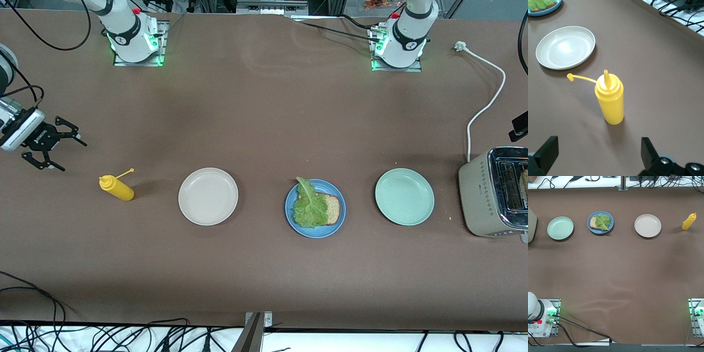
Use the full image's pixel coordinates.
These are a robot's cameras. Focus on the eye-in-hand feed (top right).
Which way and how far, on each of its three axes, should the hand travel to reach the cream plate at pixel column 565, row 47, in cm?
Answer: left 14.0 centimeters; up 16.2 centimeters; forward 34.5 centimeters
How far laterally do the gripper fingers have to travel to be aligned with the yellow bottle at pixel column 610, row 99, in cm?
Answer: right 1.1 centimeters
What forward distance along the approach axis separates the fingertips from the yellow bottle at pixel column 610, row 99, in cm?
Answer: 6.5 centimeters
